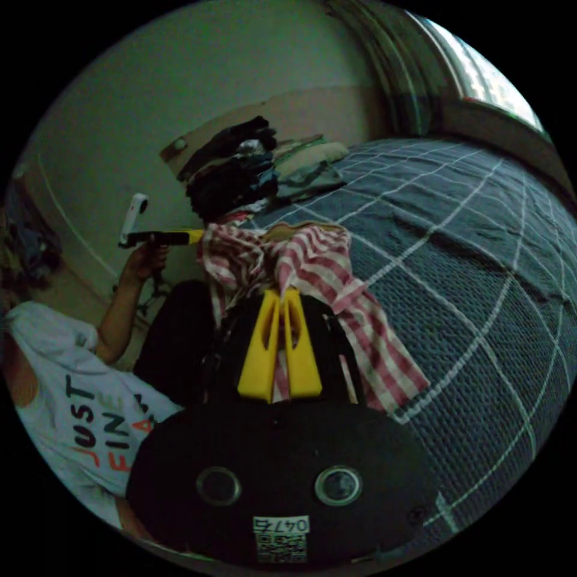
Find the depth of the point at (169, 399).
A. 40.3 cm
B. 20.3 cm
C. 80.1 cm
A

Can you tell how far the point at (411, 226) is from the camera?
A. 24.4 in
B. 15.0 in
B

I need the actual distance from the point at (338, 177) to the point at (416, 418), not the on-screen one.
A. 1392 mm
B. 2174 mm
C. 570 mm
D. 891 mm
D

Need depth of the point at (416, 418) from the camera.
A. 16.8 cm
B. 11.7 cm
A

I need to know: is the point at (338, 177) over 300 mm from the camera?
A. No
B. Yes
B

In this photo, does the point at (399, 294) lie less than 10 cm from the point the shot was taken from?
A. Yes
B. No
B

